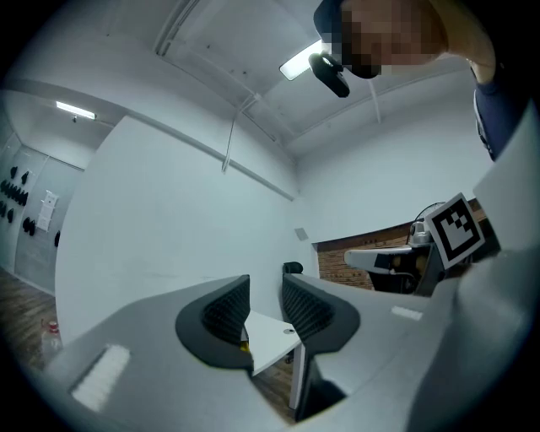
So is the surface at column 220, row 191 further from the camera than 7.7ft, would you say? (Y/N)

N

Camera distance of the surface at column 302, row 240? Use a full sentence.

In this image, the depth of the surface at column 302, row 240 is roughly 6.1ft.

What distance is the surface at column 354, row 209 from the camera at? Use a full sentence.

Measured from the camera, the surface at column 354, row 209 is 5.1ft away.

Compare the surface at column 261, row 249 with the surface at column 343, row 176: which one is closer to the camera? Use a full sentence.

Comparing how far the surface at column 261, row 249 and the surface at column 343, row 176 are from the camera, the nearer is the surface at column 261, row 249.

